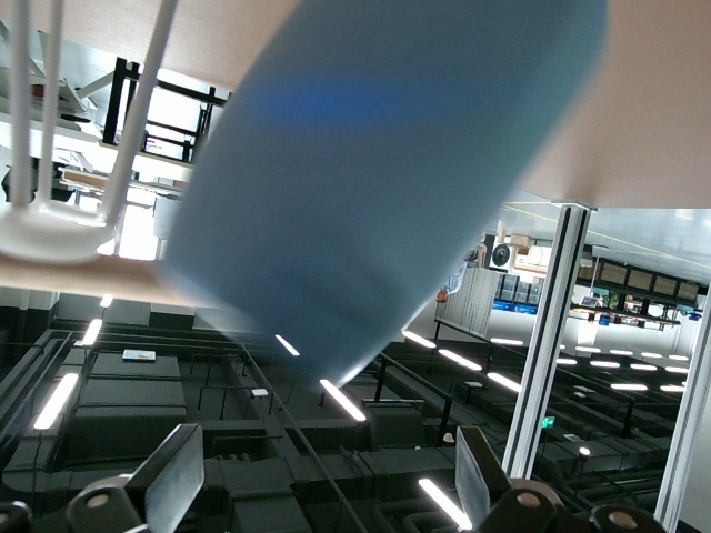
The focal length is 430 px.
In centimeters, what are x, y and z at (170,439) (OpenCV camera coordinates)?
(-6.0, 5.3, 13.6)

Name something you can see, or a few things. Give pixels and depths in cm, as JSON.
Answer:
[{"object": "light-blue cup", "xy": [367, 178], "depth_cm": 11.4}, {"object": "rack", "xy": [50, 231], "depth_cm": 12.5}]

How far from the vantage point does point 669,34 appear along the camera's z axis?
0.711 feet

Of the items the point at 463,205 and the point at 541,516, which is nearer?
the point at 541,516

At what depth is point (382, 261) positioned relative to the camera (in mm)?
119

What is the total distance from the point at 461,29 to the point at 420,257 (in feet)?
0.205

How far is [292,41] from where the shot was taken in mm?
103

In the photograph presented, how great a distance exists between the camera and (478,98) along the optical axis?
12.0cm

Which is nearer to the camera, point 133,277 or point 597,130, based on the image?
point 133,277

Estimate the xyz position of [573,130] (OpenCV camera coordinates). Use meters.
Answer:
(0.196, -0.129, 0.390)

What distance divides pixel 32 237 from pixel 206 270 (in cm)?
5.9

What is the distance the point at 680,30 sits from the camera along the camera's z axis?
21.2 cm

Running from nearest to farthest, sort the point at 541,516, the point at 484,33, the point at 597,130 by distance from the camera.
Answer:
the point at 541,516 → the point at 484,33 → the point at 597,130

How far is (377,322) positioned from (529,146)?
0.070 metres

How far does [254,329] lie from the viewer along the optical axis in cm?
11.0

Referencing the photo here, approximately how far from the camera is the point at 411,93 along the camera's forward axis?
114mm

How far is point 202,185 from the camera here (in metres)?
0.102

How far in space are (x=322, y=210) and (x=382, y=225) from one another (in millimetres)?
17
